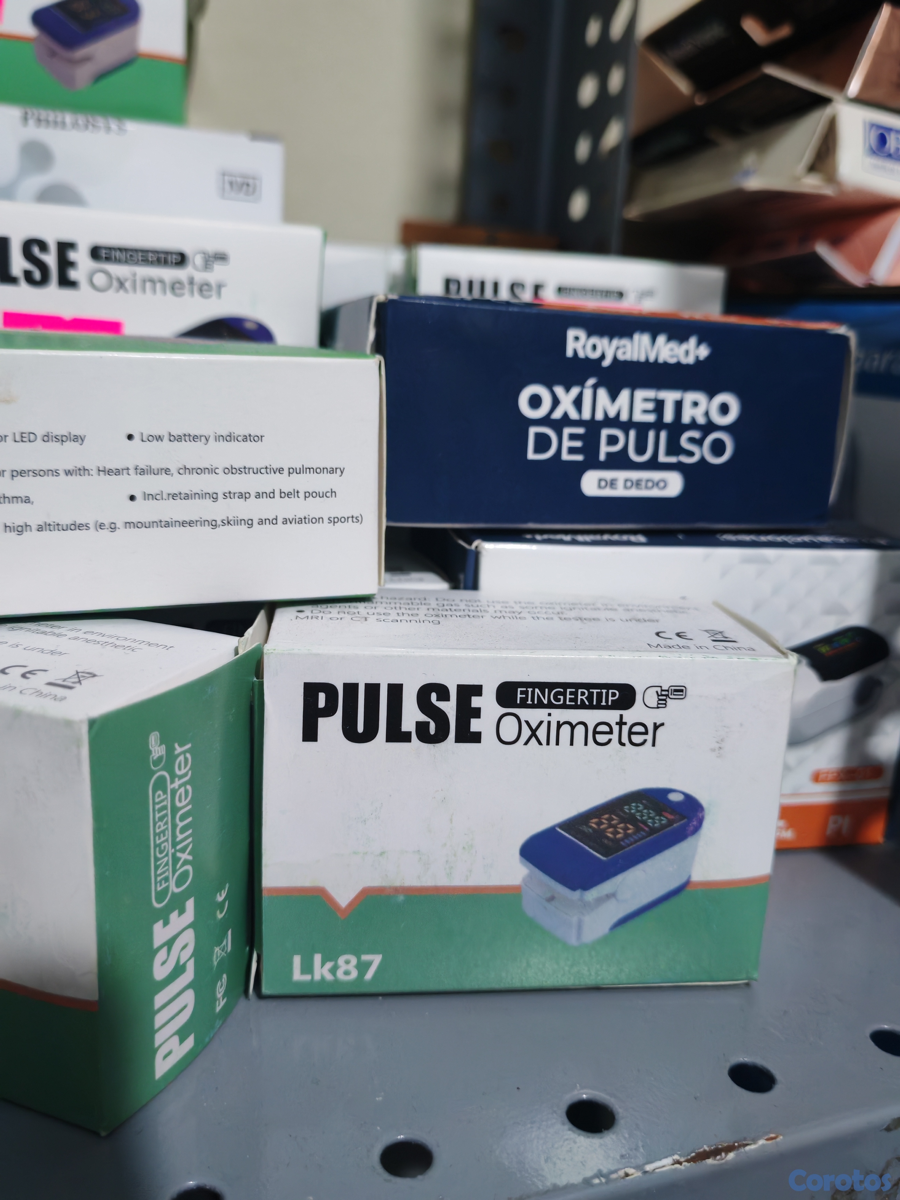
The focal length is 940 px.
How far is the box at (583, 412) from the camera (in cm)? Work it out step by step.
Opposite edges: (388, 412), (848, 412)
True span ≈ 11.5 cm
Apparent span = 848 - 388 = 460 px
Depth = focal length · true span / apparent span = 940 · 11.5 / 460 = 23.5 cm
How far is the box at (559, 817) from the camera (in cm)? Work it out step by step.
Opposite edges: (262, 791), (779, 791)
True span ≈ 10.1 cm
Apparent span = 779 - 262 = 517 px
Depth = focal length · true span / apparent span = 940 · 10.1 / 517 = 18.4 cm
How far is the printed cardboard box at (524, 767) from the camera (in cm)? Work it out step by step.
Opposite edges: (261, 790), (780, 790)
True span ≈ 10.2 cm
Apparent span = 780 - 261 = 519 px
Depth = focal length · true span / apparent span = 940 · 10.2 / 519 = 18.5 cm
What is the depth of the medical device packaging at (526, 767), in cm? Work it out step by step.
Opposite edges: (261, 790), (780, 790)
True span ≈ 10.2 cm
Apparent span = 780 - 261 = 519 px
Depth = focal length · true span / apparent span = 940 · 10.2 / 519 = 18.5 cm
